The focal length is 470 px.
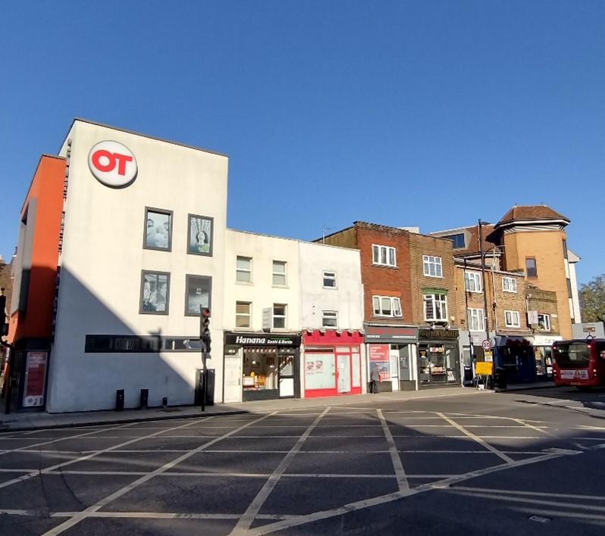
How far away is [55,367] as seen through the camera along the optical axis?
1992 cm

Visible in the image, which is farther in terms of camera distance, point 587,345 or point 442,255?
point 442,255

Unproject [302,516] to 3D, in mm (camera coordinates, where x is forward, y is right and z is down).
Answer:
(6184, 5, 3250)

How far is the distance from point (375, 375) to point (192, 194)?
15319mm

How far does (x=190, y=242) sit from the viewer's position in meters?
24.2

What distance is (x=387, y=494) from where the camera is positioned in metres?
7.11

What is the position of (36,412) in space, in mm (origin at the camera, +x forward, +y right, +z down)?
(19828, -11167, 6068)

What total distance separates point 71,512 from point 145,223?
59.0 feet

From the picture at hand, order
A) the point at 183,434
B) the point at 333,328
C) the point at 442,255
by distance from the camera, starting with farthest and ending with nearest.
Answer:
the point at 442,255 > the point at 333,328 > the point at 183,434

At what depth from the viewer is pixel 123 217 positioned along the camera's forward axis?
74.1 feet

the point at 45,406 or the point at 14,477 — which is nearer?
the point at 14,477

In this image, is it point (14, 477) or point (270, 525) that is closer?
point (270, 525)

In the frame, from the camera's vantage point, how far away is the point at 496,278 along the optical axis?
128 feet

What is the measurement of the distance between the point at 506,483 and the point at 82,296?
18.8 metres

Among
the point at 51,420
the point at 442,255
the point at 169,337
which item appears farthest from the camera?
the point at 442,255

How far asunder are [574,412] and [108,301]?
19.7 m

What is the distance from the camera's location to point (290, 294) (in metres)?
27.4

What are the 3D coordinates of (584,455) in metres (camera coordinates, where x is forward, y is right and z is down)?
(9.95, 5.94, 3.94)

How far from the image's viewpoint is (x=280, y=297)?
2698cm

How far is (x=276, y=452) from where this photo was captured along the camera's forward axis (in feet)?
35.1

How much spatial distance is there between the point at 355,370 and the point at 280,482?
21787 millimetres

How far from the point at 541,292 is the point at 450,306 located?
12.9 meters

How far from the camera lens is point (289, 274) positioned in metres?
27.6
